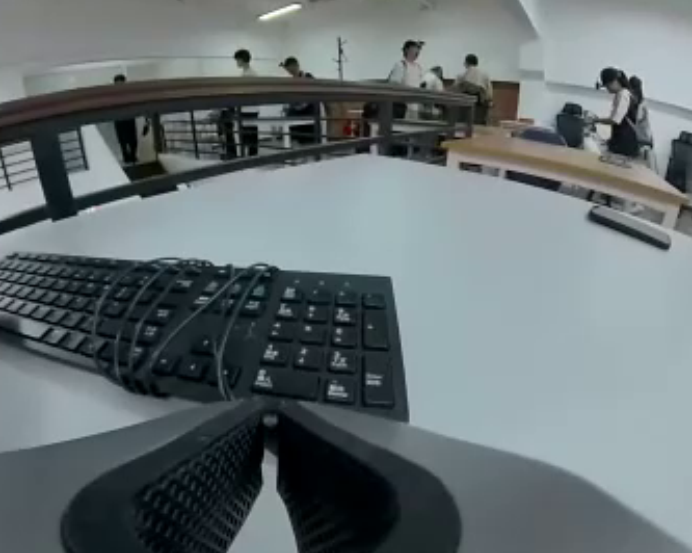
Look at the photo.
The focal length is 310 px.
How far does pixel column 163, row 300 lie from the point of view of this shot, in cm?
About 19.3 centimeters.
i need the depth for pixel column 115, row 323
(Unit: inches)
Roughly 6.6 inches from the viewpoint.
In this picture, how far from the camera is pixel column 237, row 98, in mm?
Roughly 678 millimeters from the viewpoint.
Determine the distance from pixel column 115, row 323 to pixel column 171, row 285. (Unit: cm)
My estimate is 4.5 centimeters.
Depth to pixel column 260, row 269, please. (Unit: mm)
I'd estimate 232 millimeters.
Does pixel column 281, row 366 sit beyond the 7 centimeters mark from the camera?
yes
